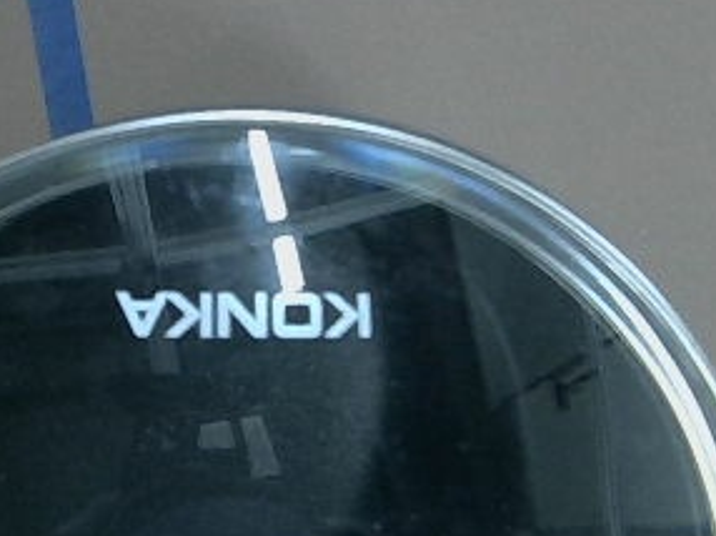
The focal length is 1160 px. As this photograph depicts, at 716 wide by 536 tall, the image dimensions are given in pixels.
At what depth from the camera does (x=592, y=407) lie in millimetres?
241

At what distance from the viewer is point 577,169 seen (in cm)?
27.8

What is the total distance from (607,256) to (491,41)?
0.073 m

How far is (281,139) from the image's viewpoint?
0.679 feet

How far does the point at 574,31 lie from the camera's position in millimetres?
273

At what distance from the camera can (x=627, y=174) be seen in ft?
0.920

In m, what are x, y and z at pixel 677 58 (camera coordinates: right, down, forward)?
(0.073, -0.048, 0.279)

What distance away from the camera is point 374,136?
20.6 cm

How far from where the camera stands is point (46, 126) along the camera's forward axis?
25.0 centimetres

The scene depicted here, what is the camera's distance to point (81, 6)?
24.8 centimetres

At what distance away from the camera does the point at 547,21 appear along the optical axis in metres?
0.271

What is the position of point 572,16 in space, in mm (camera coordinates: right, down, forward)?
(48, -57, 272)

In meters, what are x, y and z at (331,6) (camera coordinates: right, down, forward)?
(-0.006, -0.059, 0.260)
